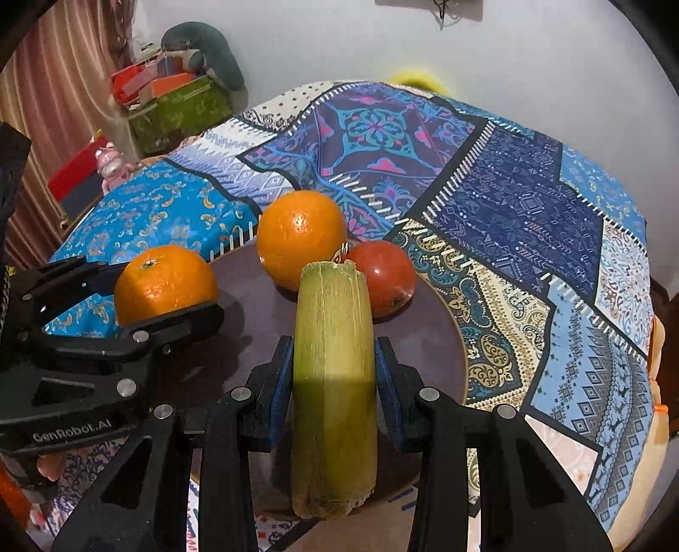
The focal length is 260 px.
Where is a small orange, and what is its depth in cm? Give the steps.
Position in the image: (302, 229)
Endpoints: (263, 266), (333, 202)
Size in the image = √((333 − 263)² + (266 − 202)²) = 95 px
Physical size ≈ 6.0 cm
Depth = focal length × physical size ÷ size in the image = 260 × 6.0 ÷ 95 = 16.4 cm
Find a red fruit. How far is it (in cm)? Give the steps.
Position in the image: (390, 273)
Endpoints: (371, 241), (400, 308)
Size in the image = √((400 − 371)² + (308 − 241)²) = 73 px
Physical size ≈ 4.5 cm
Depth = focal length × physical size ÷ size in the image = 260 × 4.5 ÷ 73 = 16.0 cm
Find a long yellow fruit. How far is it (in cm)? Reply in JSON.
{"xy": [333, 363], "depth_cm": 9.5}
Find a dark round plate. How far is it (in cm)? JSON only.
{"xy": [425, 336], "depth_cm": 15.5}
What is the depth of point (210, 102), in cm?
102.8
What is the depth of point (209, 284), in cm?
13.2
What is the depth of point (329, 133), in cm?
27.0
